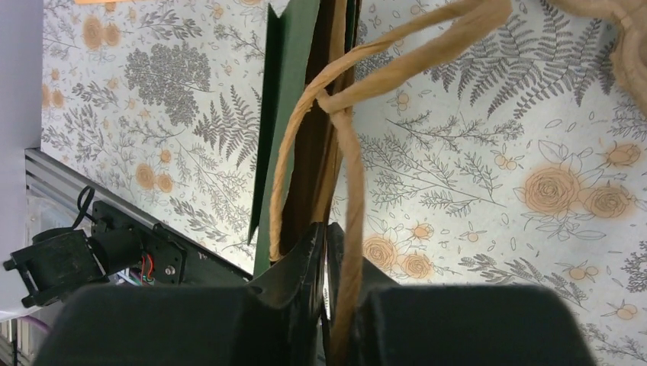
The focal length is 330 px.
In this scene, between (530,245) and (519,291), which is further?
(530,245)

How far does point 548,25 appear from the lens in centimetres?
26.5

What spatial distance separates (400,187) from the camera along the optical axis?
337mm

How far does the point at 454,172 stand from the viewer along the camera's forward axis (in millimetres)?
314

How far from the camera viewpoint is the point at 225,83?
399 millimetres

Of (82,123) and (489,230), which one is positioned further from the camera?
(82,123)

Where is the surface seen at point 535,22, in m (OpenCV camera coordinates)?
(0.171, -0.135, 0.268)

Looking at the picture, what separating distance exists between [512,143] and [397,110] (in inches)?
4.21

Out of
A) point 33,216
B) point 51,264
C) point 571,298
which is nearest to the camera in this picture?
point 571,298

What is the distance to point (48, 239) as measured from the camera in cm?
39.9

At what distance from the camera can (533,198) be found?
291 millimetres

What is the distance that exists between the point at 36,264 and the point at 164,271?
15.2cm

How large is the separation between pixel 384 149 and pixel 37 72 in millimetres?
612

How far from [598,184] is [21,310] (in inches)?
23.38

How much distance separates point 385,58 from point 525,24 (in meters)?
0.119

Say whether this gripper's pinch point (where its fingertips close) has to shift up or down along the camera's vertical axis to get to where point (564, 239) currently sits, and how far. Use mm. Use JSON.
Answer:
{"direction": "down", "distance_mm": 28}

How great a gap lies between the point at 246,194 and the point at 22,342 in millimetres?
771

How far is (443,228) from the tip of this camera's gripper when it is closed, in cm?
21.4

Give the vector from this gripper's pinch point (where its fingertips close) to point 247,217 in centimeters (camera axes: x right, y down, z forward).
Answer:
(-10.0, 2.1, 27.4)

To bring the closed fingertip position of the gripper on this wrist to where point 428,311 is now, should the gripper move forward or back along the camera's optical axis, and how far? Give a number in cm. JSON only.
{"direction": "back", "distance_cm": 11.7}

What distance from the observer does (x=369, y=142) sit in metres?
0.341

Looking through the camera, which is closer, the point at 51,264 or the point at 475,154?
the point at 475,154

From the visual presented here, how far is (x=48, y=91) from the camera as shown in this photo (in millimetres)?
543

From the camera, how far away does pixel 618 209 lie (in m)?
0.268

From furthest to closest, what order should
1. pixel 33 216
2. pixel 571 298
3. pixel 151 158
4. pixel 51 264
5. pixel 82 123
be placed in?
1. pixel 33 216
2. pixel 82 123
3. pixel 151 158
4. pixel 51 264
5. pixel 571 298

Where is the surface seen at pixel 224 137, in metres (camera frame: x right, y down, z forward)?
(-0.128, -0.062, 0.414)

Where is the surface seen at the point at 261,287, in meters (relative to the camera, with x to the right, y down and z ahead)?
(-0.015, 0.023, 0.076)
